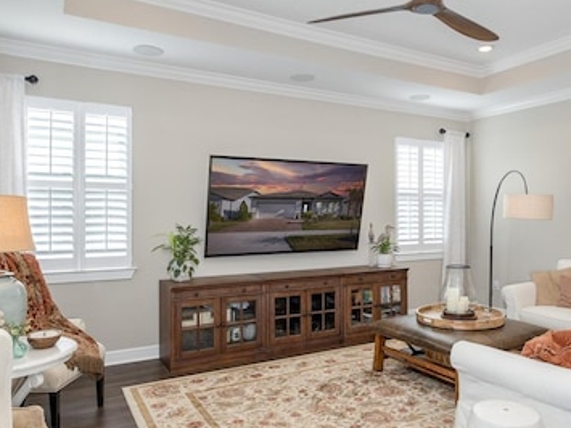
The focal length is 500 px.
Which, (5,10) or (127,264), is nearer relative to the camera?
(5,10)

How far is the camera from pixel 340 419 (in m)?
3.36

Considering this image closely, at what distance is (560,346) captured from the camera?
2530mm

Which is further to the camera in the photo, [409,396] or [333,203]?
[333,203]

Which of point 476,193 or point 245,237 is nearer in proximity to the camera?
point 245,237

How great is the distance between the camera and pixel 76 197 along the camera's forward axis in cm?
463

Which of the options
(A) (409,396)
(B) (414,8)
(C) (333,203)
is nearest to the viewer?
(B) (414,8)

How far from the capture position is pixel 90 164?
15.4 feet

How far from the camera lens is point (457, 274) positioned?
14.7 ft

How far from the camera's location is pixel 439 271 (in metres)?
6.46

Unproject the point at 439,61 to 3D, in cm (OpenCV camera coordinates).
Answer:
(166, -163, 521)

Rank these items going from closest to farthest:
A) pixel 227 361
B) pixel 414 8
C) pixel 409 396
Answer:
1. pixel 414 8
2. pixel 409 396
3. pixel 227 361

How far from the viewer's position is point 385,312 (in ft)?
18.2

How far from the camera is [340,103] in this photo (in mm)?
5765

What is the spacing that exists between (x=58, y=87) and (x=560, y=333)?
4.36m

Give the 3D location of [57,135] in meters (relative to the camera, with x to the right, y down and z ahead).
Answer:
(-1.95, -0.68, 4.58)

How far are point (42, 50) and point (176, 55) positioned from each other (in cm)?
109

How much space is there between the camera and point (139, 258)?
4.84 metres

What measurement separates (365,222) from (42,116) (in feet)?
11.5

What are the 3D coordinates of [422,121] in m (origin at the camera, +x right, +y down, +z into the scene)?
(1.79, -1.20, 6.35)

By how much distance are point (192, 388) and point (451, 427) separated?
202 cm

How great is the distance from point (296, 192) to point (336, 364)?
1.85 m

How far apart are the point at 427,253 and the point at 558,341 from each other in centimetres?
383
